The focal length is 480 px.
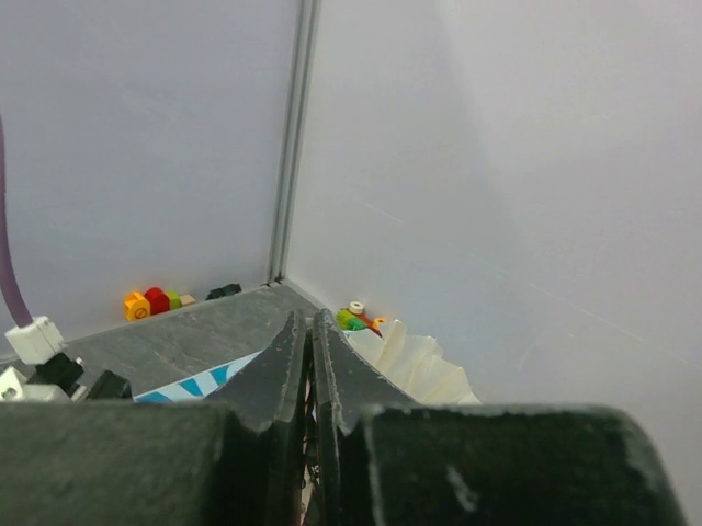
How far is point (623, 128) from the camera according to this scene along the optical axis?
0.564 meters

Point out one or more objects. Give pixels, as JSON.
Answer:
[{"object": "white feather shuttlecock", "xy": [416, 367]}]

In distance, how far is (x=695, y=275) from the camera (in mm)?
542

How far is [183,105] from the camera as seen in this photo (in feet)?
2.549

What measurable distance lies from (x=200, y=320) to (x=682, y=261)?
718 mm

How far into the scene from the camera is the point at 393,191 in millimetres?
819

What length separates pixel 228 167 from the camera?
2.920 ft

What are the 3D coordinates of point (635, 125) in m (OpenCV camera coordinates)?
(0.319, -0.155, 0.556)

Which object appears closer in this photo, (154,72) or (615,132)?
(615,132)

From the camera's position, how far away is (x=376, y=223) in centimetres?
86.1

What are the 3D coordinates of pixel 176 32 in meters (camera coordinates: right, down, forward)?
(-0.273, -0.360, 0.718)

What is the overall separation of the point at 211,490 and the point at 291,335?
84 millimetres

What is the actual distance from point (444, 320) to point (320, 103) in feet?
1.516

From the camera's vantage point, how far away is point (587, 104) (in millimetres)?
586

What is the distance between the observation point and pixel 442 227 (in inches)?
29.99

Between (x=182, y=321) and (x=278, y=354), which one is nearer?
(x=278, y=354)

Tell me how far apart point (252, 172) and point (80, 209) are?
0.329 m

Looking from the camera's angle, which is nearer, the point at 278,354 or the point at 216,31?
the point at 278,354
